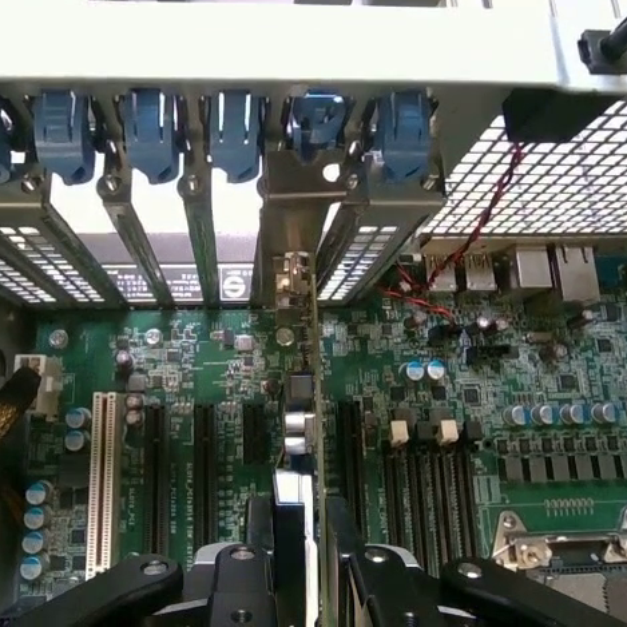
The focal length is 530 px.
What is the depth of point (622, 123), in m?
0.138
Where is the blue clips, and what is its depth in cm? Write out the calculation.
Position in the image: (138, 126)
Opposite edges: (126, 139), (174, 132)
Size in the image = √((174 − 126)² + (139 − 132)²) = 49 px
Actual size ≈ 1.1 cm
Distance from the camera = focal length × actual size ÷ size in the image = 530 × 1.1 ÷ 49 = 11.9 cm
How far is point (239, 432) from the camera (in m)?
0.226
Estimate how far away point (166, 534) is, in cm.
21.4
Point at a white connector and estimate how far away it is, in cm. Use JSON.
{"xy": [102, 480], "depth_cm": 21.1}
